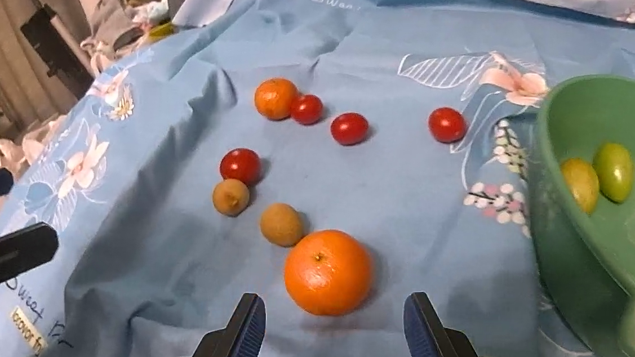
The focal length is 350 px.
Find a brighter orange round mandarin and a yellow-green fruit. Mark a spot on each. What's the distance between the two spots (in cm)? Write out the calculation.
Brighter orange round mandarin: pixel (328, 273), depth ≈ 16.1 cm
Yellow-green fruit: pixel (281, 222), depth ≈ 20.9 cm
Difference in the image plane ≈ 3.7 cm
Depth difference = 20.9 − 16.1 = 4.8 cm
Total distance = √(difference in the image plane² + depth difference²) = √(3.7² + 4.8²) = 6.1 cm
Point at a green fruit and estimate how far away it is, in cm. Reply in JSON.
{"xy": [613, 164], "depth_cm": 18.8}
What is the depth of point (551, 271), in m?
0.143
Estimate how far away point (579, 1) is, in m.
0.361
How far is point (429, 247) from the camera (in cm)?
19.9
